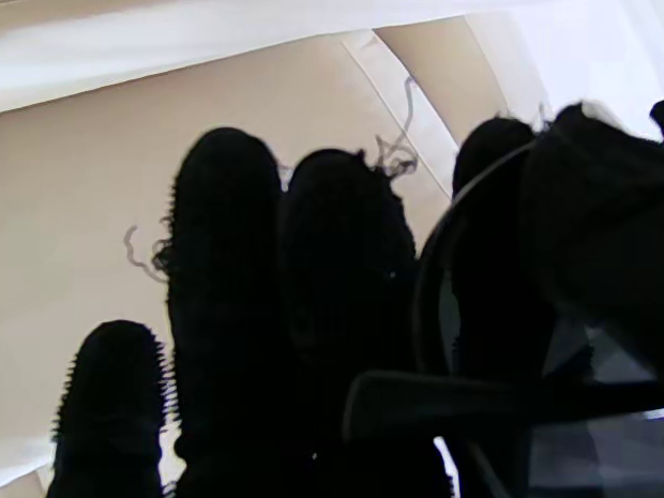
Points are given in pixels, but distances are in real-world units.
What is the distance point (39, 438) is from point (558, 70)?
19.60 inches

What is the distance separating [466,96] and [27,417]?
388 mm

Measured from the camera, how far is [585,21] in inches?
21.52

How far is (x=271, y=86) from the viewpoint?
44.2 centimetres

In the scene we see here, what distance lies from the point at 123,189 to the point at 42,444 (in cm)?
16.1

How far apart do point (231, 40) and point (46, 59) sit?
11.7 cm

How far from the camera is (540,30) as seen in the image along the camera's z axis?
1.734ft

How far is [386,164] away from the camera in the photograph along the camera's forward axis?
45.6 centimetres

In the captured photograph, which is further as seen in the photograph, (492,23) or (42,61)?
(492,23)

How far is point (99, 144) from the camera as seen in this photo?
0.409m

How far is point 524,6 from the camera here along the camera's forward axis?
0.529 metres

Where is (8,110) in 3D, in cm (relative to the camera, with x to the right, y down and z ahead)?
(-19.6, -8.6, 39.6)

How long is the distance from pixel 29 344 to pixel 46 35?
19.3 cm

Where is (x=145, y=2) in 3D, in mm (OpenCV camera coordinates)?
(-124, -169, 423)

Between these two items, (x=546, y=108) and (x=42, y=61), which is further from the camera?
(x=546, y=108)

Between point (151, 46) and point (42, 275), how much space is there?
16.5cm

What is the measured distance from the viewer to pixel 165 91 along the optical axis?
425mm

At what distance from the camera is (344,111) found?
45.3 centimetres

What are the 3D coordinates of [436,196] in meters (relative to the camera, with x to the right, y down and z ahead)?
(0.085, -0.042, 0.463)

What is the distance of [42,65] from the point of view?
15.61 inches
